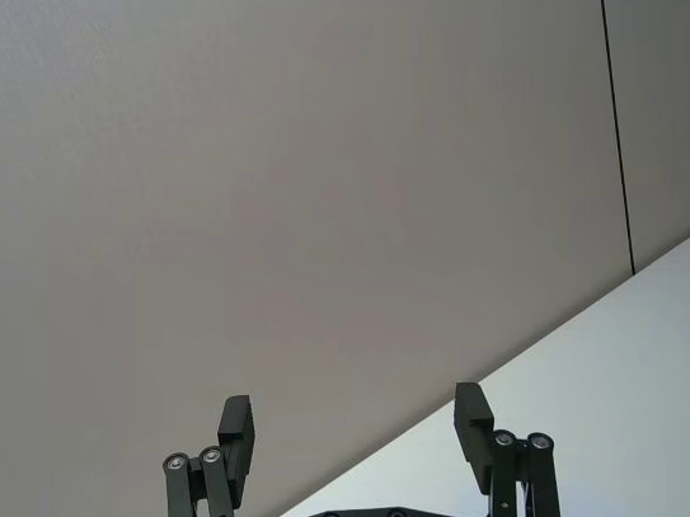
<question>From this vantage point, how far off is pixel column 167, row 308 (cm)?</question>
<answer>It's 28.0 cm away.</answer>
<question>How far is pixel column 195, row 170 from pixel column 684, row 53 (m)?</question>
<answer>Looks like 0.494 m.</answer>
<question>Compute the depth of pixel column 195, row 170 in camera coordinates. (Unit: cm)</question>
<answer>It's roughly 27.0 cm from the lens.</answer>
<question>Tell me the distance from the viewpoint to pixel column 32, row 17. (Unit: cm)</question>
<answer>That's 21.3 cm.</answer>
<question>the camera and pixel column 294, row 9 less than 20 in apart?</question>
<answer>Yes.</answer>
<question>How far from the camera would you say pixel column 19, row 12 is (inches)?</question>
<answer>I'd estimate 8.3 in.</answer>
